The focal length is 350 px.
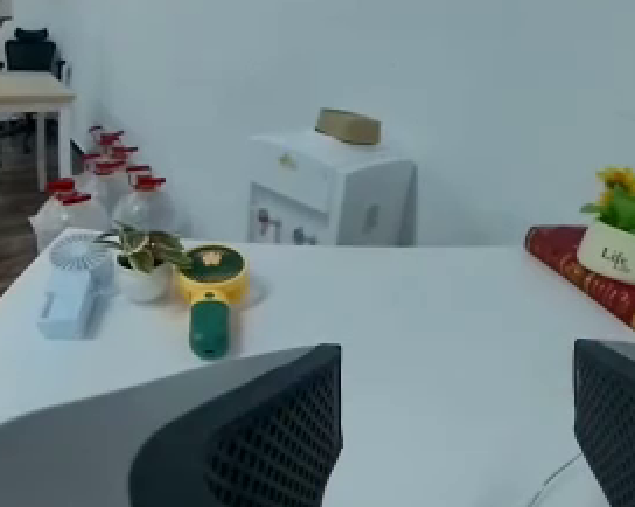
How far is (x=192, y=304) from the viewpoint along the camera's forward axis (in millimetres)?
381

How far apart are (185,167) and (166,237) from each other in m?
1.443

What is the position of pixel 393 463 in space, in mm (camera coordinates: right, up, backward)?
(47, -165, -267)

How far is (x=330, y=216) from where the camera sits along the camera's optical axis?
0.734m

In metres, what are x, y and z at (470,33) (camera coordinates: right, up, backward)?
(0.328, 0.514, -0.667)

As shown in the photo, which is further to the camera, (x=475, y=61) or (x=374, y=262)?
(x=475, y=61)

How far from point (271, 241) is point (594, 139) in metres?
0.770

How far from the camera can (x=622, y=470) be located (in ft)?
0.193

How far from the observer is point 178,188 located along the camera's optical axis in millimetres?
1814

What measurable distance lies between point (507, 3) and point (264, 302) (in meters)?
0.778

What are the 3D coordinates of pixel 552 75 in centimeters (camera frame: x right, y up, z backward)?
(48.1, 37.4, -56.9)

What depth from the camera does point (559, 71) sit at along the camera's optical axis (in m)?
0.555

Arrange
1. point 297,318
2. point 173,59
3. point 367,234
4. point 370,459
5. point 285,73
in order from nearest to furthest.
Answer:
1. point 370,459
2. point 297,318
3. point 367,234
4. point 285,73
5. point 173,59

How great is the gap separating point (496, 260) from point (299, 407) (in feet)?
1.858

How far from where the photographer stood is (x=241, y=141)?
53.98 inches

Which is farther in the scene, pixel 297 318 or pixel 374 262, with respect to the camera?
pixel 374 262

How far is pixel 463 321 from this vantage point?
418 mm

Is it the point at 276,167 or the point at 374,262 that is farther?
the point at 276,167

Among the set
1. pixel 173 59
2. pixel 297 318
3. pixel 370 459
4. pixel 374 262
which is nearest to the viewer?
pixel 370 459

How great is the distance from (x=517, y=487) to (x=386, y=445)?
0.350 ft

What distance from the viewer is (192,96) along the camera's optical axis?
155.9 cm

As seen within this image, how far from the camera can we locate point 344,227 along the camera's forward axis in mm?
752

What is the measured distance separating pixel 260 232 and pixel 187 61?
1.127 meters
